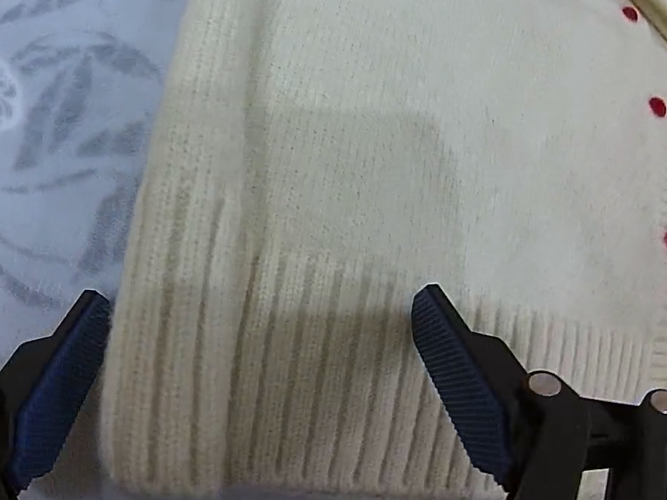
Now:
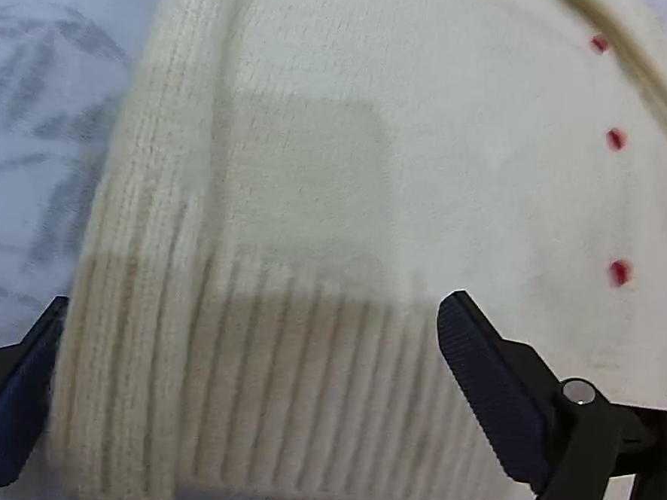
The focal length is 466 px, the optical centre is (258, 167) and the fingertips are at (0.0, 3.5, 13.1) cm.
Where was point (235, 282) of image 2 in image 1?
[282, 278]
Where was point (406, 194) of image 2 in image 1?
[446, 181]
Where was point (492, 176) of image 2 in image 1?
[533, 157]
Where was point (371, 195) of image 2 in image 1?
[411, 184]
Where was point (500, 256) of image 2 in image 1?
[548, 235]
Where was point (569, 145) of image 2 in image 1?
[610, 118]
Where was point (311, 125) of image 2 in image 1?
[346, 122]
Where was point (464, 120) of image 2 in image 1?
[499, 103]
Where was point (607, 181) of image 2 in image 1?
[652, 151]
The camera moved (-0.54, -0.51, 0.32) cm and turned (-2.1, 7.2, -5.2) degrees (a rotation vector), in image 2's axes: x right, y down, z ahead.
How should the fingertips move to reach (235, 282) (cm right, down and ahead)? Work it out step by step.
Match in image 1: (282, 278)
Lens distortion: small
Corrected for the turn = (282, 278) rotated by (2.1, -7.2, 5.2) degrees = (214, 259)
Shift in y = 259 - 282 = -23 px
Pixels from centre = 259 - 167 = 92 px
Depth = (focal length * move down - pixels from centre * move ahead) / shift = (466 * (-0.51) - 92 * 0.32) / (-23) = (-237.66 - 29.44) / (-23) = -267.1 / (-23) = 11.6 cm
Right of the camera = (x - centre x) * depth / focal length = (235 - 258) * 11.6 / 466 = -0.6 cm
Down from the camera = (y - centre y) * depth / focal length = (282 - 167) * 11.6 / 466 = 2.9 cm
From the fingertips = (right, down, depth) - fingertips = (-0.6, 2.9, 11.6) - (0.0, 3.5, 13.1) = (-0.6, -0.6, -1.5) cm
Would closing now pinch that exact spot? yes
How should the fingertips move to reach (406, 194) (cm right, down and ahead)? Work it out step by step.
Match in image 1: (446, 181)
Lens distortion: too large to triangulate
Estimated depth ≈ 14.1 cm
Right of the camera = (x - centre x) * depth / focal length = (406 - 258) * 14.1 / 466 = 4.5 cm
Down from the camera = (y - centre y) * depth / focal length = (194 - 167) * 14.1 / 466 = 0.8 cm
From the fingertips = (right, down, depth) - fingertips = (4.5, 0.8, 14.1) - (0.0, 3.5, 13.1) = (4.5, -2.7, 1.0) cm
Would closing now pinch that exact spot? no
